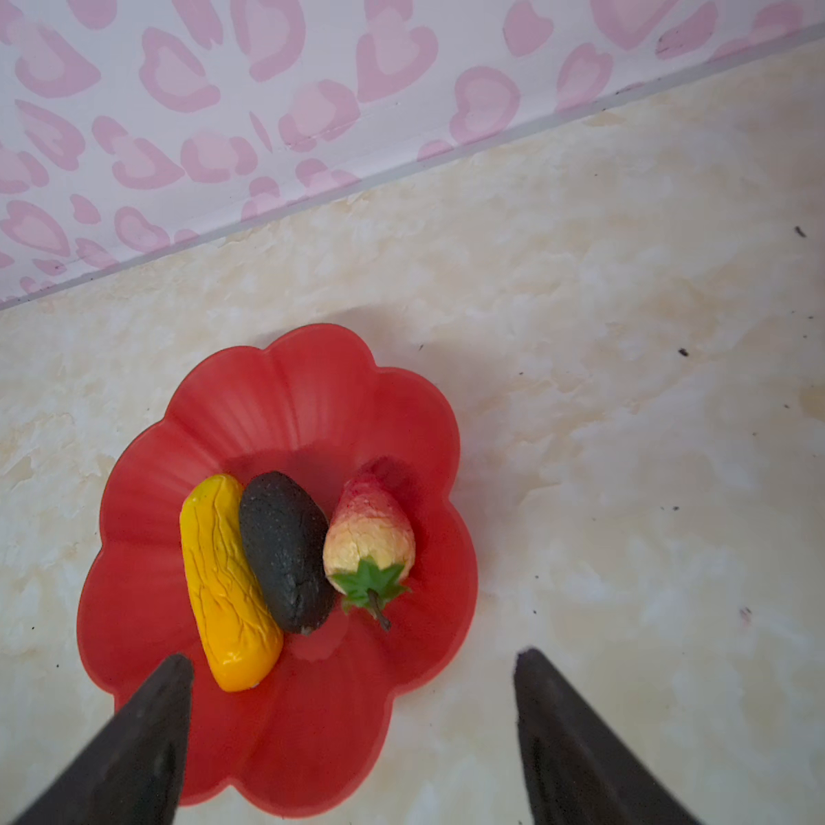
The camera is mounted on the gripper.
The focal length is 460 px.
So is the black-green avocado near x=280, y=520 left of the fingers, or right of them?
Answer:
left
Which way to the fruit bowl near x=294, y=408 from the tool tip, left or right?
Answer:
left
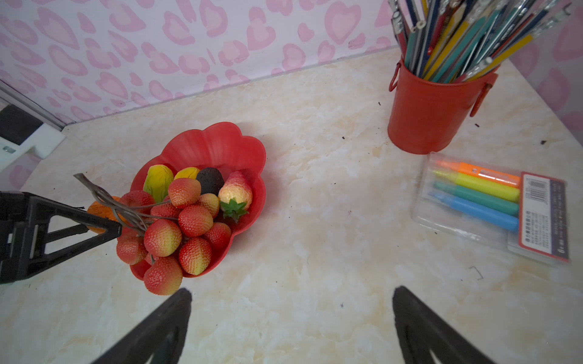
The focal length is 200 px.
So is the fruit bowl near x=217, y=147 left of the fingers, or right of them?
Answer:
left
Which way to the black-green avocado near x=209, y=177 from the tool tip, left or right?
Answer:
left
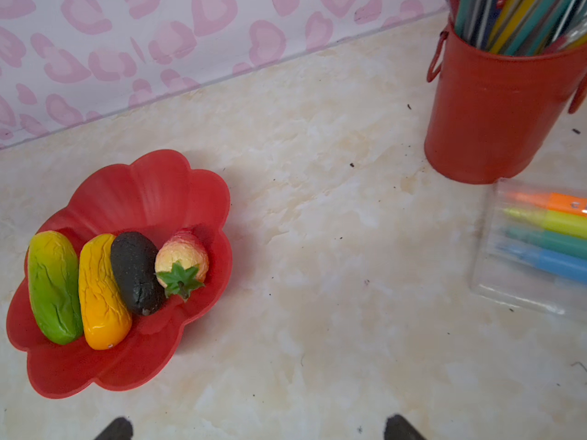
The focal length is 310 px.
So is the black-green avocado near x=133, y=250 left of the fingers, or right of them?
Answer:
left
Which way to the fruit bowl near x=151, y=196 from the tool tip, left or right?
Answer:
left
